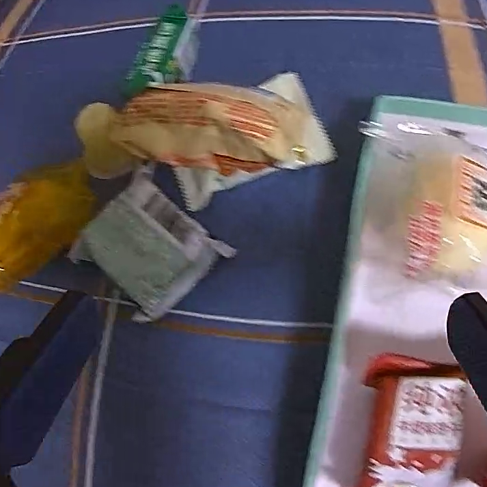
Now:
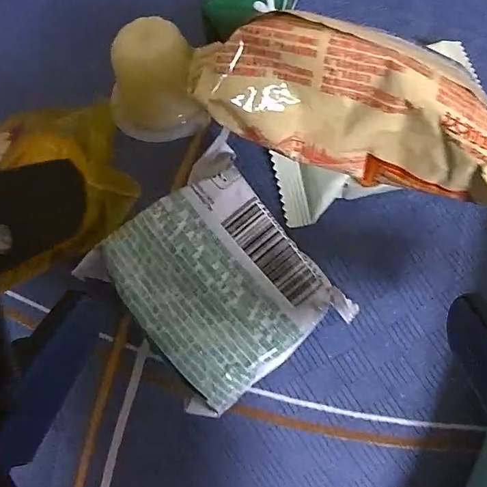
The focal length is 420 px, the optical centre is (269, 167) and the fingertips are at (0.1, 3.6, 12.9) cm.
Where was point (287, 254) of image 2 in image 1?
[177, 216]
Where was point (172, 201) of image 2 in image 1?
[114, 201]
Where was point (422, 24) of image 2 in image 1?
[276, 66]
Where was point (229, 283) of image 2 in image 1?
[147, 237]
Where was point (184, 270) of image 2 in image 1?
[123, 234]
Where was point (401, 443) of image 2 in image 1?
[283, 339]
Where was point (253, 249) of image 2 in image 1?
[158, 218]
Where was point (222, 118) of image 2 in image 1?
[133, 151]
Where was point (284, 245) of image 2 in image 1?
[175, 213]
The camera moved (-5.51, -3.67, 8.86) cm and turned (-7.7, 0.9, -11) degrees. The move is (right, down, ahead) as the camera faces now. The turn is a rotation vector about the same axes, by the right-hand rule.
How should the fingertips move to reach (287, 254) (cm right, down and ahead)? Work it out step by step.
Same point in image 1: (177, 216)
Lens distortion: small
Without the rotation = (177, 216) rotated by (7.7, -0.9, 11) degrees = (168, 141)
Parallax in x = 168 − 287 = -119 px
Pixels from centre = 168 − 269 = -101 px
Depth = (focal length × move right − pixels from centre × move ahead) / parallax = (420 × (-5.51) − (-101) × 8.86) / (-119) = (-2314.2 − (-894.86)) / (-119) = -1419.34 / (-119) = 11.9 cm
Right of the camera = (x − centre x) × depth / focal length = (287 − 269) × 11.9 / 420 = 0.5 cm
Down from the camera = (y − centre y) × depth / focal length = (254 − 167) × 11.9 / 420 = 2.5 cm
From the fingertips = (right, down, depth) − fingertips = (0.5, 2.5, 11.9) − (0.1, 3.6, 12.9) = (0.4, -1.1, -1.0) cm
Between the fingers? maybe
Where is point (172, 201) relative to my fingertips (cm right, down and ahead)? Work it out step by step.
Same point in image 1: (114, 201)
Lens distortion: small
Without the rotation = (114, 201) rotated by (7.7, -0.9, 11) degrees = (108, 114)
Parallax in y = 114 − 201 = -87 px
Pixels from centre = 114 − 167 = -53 px
Depth = (focal length × move down − pixels from centre × move ahead) / parallax = (420 × (-3.67) − (-53) × 8.86) / (-87) = (-1541.4 − (-469.58)) / (-87) = -1071.82 / (-87) = 12.3 cm
Right of the camera = (x − centre x) × depth / focal length = (172 − 269) × 12.3 / 420 = -2.8 cm
Down from the camera = (y − centre y) × depth / focal length = (201 − 167) × 12.3 / 420 = 1.0 cm
From the fingertips = (right, down, depth) − fingertips = (-2.8, 1.0, 12.3) − (0.1, 3.6, 12.9) = (-2.9, -2.6, -0.6) cm
Between the fingers? no
